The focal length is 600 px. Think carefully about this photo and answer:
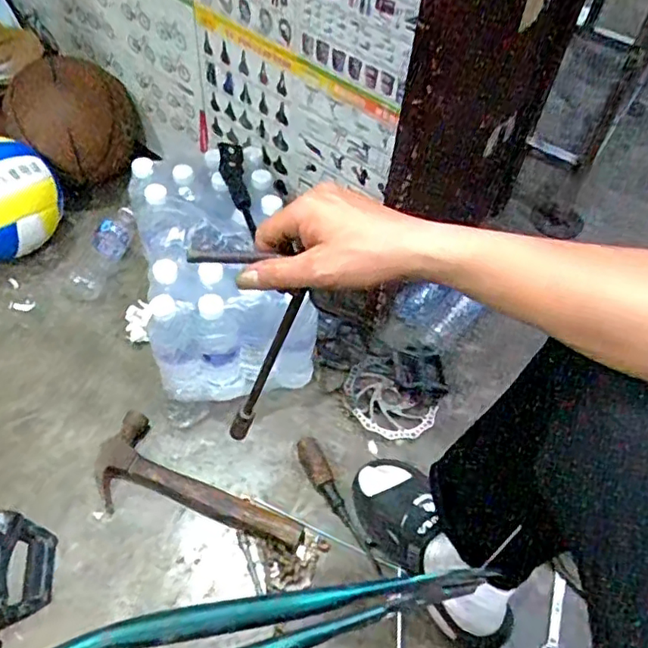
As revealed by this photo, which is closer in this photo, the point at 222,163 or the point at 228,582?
the point at 228,582

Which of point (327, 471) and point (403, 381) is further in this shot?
point (403, 381)

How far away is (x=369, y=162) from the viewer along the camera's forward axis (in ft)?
2.861

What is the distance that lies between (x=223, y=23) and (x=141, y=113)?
365 mm

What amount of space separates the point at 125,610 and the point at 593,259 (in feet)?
2.368

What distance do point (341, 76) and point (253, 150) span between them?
0.888ft

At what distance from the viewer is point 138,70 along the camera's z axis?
1.096 meters

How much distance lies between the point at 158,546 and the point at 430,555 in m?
0.372

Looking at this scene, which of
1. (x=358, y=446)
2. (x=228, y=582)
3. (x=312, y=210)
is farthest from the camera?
(x=358, y=446)

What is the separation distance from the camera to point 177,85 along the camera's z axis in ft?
3.453

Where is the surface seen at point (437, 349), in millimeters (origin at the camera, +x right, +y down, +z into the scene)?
(193, 43, 1011)

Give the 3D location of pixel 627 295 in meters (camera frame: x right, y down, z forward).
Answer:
(0.192, -0.018, 0.377)

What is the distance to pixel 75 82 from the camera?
1.148 m

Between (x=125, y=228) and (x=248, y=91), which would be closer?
(x=248, y=91)

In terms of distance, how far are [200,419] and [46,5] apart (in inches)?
34.61

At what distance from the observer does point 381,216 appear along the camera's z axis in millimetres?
427

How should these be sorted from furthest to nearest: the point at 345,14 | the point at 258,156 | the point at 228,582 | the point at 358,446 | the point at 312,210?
the point at 258,156 → the point at 358,446 → the point at 228,582 → the point at 345,14 → the point at 312,210

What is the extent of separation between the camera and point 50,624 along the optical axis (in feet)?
2.478

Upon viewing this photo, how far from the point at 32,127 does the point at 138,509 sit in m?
0.768

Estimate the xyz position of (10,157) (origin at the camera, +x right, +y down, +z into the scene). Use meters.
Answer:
(-0.506, -0.268, 0.963)

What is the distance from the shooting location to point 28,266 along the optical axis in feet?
3.563

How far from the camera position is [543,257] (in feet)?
1.290

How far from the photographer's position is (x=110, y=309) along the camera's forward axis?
3.427 feet
